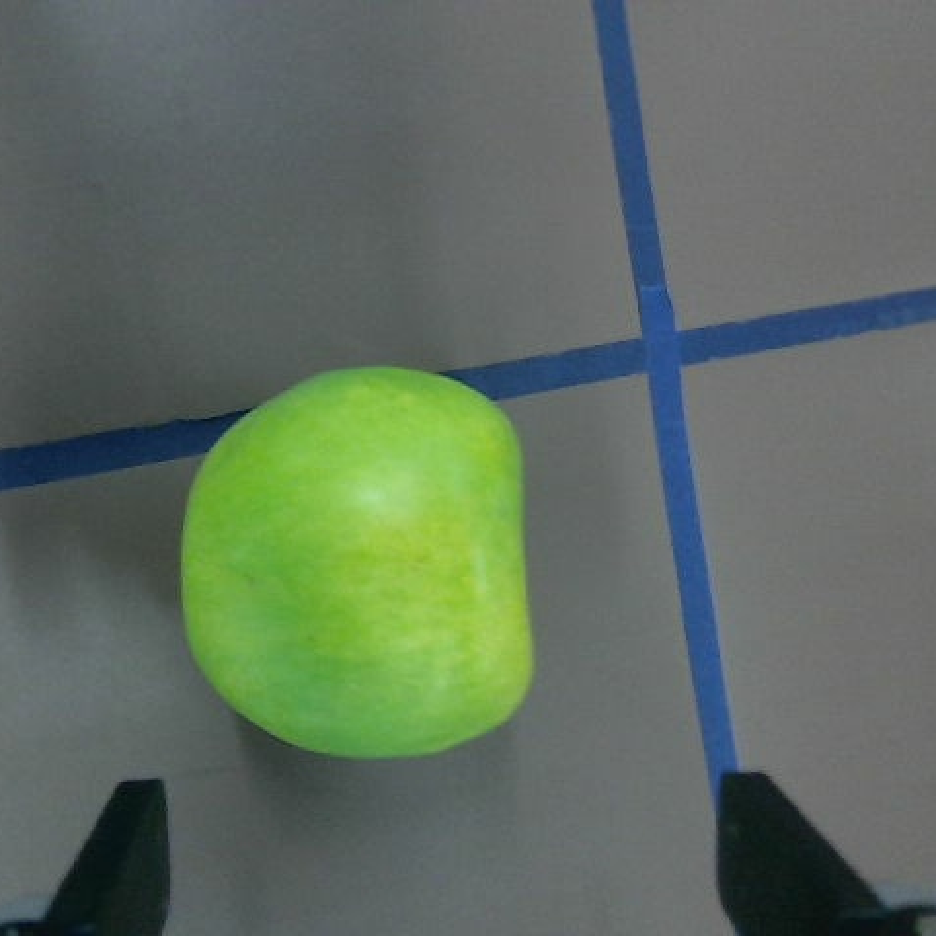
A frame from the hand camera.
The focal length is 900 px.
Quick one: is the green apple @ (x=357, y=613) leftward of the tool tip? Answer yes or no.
yes

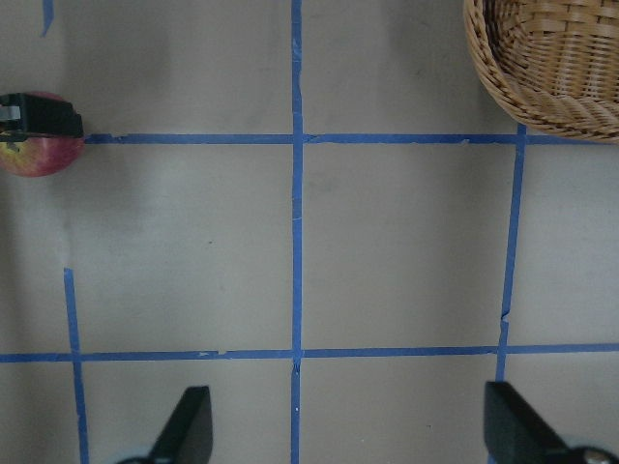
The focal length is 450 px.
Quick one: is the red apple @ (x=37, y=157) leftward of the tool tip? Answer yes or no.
yes

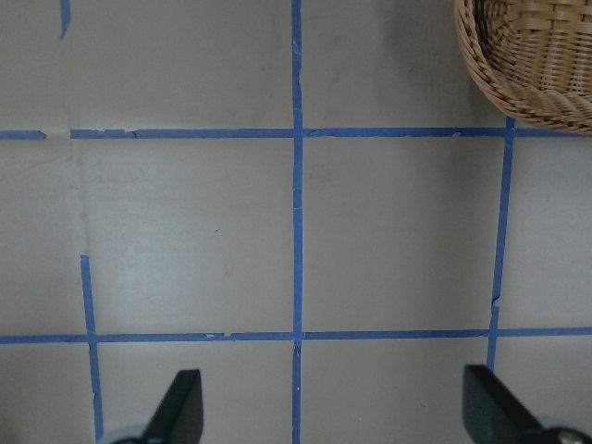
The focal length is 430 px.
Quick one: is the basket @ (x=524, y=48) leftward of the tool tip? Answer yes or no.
no

